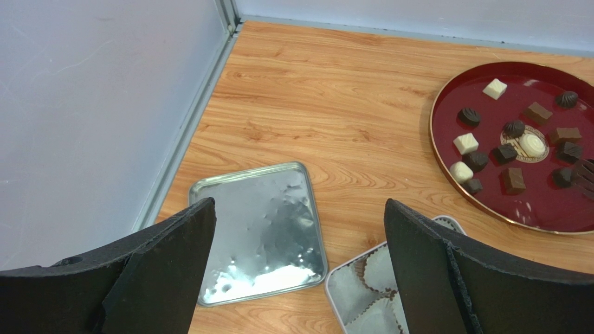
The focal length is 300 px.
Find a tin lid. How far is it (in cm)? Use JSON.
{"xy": [267, 258], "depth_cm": 41.9}
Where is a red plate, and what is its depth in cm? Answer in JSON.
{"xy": [549, 209], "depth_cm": 42.1}
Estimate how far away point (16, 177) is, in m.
0.31
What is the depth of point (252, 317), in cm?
38.9
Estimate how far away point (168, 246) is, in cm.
9.5
